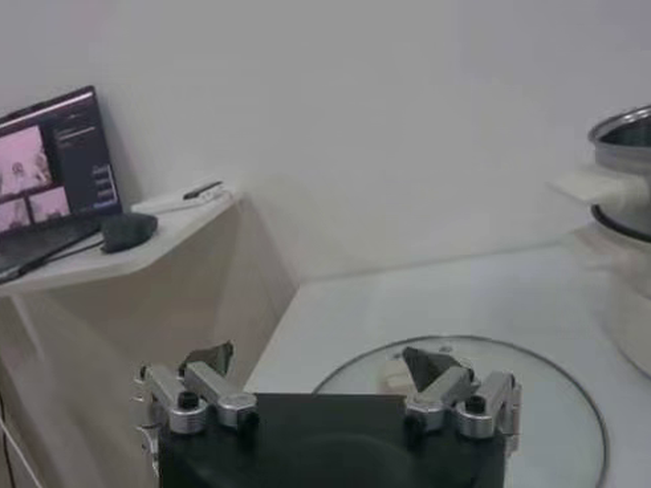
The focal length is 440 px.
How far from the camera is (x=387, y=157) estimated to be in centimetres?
73.0

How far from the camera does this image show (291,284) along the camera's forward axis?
84.9 centimetres

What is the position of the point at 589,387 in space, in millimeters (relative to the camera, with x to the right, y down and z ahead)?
(249, 136, 422)

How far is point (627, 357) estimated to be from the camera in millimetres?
444

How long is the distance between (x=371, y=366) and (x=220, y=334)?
1.595ft

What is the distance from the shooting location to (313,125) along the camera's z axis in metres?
0.74

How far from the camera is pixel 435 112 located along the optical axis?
0.69 meters

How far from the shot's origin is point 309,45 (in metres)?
0.69

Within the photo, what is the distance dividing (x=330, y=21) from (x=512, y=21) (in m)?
0.26

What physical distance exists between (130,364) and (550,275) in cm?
90.8

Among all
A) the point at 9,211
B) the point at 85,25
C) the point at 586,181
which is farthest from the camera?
the point at 9,211

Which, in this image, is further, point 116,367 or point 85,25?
point 116,367

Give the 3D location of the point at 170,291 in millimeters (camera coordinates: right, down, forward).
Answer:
(-333, 101, 916)

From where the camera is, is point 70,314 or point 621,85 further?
point 70,314

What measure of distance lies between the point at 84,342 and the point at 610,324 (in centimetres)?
105.1

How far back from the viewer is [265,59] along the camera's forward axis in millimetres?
716

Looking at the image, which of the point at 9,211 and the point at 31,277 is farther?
the point at 9,211

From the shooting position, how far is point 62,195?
2.748 feet

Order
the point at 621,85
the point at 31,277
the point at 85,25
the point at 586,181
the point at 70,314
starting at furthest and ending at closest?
1. the point at 70,314
2. the point at 85,25
3. the point at 621,85
4. the point at 31,277
5. the point at 586,181

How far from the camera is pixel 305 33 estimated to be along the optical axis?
69.1 cm

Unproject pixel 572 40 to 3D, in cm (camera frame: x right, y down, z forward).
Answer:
(34.5, -28.5, 62.6)

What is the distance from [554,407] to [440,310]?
0.22 metres

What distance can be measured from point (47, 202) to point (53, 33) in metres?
0.32
